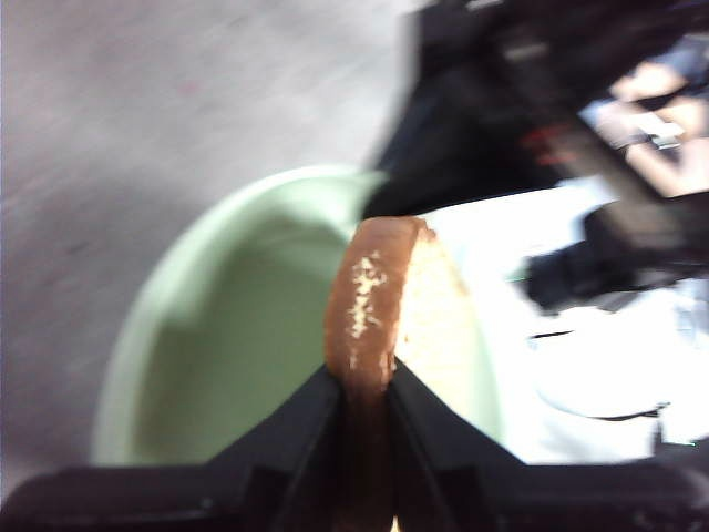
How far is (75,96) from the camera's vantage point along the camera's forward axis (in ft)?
1.198

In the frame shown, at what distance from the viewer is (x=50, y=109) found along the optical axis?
0.354 meters

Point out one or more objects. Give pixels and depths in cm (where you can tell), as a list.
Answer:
- bread (381, 304): 10.6 cm
- plate (223, 333)

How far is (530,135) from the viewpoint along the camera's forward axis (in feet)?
0.577

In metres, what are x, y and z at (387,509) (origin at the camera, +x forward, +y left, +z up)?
(0.107, -0.005, -0.052)

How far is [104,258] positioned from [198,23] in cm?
22.8

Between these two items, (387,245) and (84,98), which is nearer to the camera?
(387,245)

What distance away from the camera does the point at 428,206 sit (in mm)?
207

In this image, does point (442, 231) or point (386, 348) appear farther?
point (442, 231)

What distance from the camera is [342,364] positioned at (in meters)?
0.106

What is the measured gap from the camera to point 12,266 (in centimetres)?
31.4

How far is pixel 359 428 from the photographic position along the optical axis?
105mm

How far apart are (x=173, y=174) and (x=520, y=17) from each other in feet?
0.958

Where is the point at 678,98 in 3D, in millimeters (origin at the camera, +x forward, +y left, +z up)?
(166, -104, 55)

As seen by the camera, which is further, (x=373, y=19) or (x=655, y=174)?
(x=373, y=19)

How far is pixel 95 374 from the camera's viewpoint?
314 mm

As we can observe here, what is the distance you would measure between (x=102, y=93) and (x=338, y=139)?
0.195m

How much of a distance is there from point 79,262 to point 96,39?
7.11 inches
